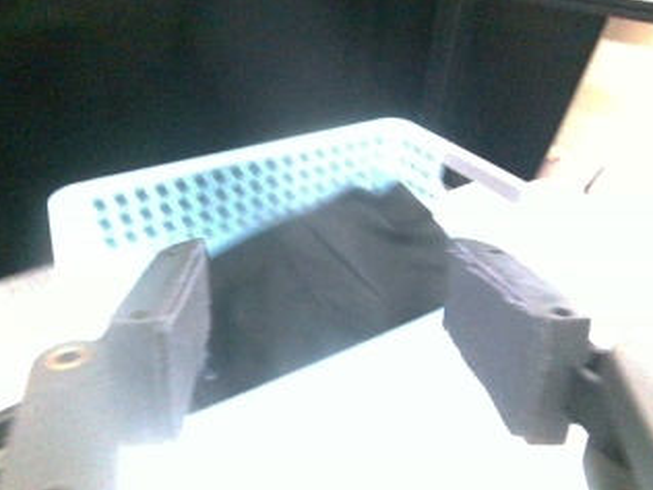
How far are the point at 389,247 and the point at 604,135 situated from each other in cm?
148.4

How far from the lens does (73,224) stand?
27.9 cm

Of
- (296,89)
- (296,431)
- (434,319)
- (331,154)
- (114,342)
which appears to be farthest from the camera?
(296,89)

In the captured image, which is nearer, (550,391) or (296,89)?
(550,391)

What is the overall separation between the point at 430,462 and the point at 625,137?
1.56 m

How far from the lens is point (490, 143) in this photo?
1209mm

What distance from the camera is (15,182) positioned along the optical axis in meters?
0.75

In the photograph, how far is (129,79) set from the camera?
2.391 ft

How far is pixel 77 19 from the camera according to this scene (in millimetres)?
647

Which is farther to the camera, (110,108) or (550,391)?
(110,108)

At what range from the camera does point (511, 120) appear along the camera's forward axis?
1.18 meters

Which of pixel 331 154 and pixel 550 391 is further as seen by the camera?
pixel 331 154

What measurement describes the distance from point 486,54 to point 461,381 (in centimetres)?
96.2

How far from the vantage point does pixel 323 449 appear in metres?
0.25

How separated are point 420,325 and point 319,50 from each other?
0.69m

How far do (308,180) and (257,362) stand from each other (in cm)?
16.4

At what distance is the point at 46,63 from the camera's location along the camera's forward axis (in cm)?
66.2

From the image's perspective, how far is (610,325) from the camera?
0.33 metres

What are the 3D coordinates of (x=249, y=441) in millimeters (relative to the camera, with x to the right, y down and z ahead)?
(-44, 110, 249)

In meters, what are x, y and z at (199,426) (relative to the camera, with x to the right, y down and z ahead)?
(-0.074, 0.105, 0.253)

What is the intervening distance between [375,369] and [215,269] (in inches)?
5.31

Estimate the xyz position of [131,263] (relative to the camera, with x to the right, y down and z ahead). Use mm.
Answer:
(-153, 15, 339)

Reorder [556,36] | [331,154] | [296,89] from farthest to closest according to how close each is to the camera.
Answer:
[556,36] > [296,89] > [331,154]
